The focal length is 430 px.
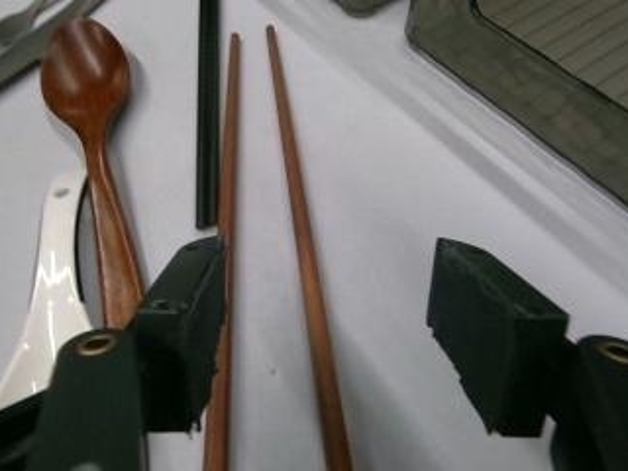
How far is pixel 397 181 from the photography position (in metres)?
0.172

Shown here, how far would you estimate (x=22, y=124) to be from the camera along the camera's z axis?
193mm

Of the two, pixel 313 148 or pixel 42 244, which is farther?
pixel 313 148

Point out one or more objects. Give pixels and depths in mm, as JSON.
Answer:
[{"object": "brown wooden chopsticks", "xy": [303, 244], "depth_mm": 155}]

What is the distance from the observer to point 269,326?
0.142 m

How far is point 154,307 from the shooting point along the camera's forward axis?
0.220 feet

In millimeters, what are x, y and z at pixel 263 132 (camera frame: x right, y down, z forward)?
(-22, -45, 186)

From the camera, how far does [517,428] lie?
0.074m

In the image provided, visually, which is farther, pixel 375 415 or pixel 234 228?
pixel 234 228

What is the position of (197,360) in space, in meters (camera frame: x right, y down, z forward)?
(-0.020, 0.021, 0.071)

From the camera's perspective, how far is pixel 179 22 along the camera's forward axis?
0.229 meters

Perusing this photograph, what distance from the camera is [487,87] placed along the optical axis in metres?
0.185

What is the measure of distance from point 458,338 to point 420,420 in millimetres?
53

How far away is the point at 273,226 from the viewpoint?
0.162 meters

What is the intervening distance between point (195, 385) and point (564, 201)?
0.155 m

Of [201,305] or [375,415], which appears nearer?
[201,305]

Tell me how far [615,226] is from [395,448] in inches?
4.50
